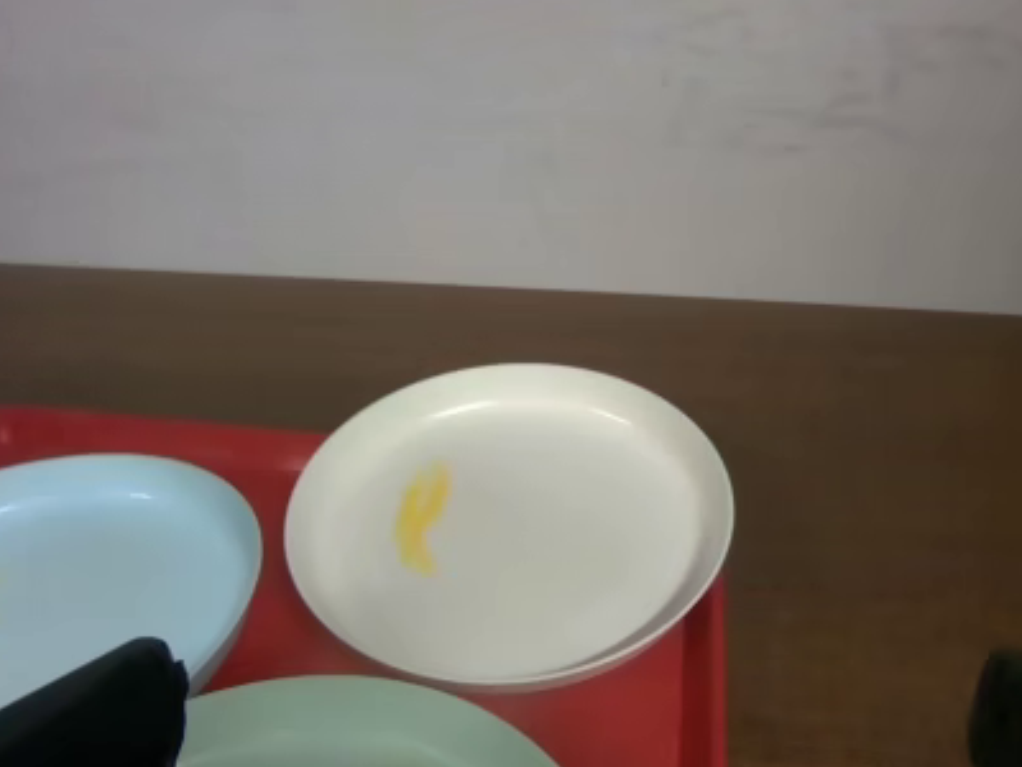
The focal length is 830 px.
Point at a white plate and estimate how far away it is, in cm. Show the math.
Position in the image: (509, 586)
Opposite edges: (287, 527), (729, 527)
Size in pixels = 729 − 287 = 442 px
Real size ≈ 18.2 cm
Distance from the camera = focal length × real size / size in pixels = 830 × 18.2 / 442 = 34.2 cm
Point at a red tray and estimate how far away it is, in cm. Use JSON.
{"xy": [627, 727], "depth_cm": 28.3}
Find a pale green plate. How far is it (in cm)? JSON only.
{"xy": [328, 758], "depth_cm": 26.8}
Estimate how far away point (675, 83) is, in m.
0.559
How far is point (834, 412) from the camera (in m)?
0.481
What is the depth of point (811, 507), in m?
0.402
